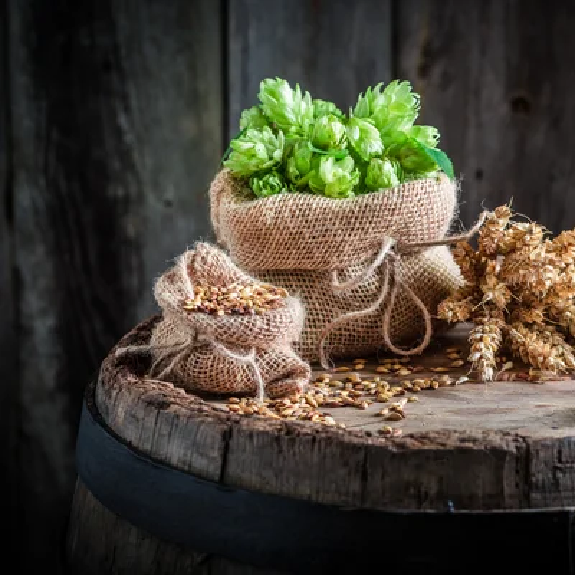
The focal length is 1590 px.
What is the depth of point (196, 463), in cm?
84.7
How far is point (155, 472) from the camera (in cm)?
85.4
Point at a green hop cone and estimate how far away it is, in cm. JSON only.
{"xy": [388, 108], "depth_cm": 101.3}
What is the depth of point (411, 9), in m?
1.340
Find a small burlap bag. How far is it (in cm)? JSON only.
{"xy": [348, 260], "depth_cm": 99.4}
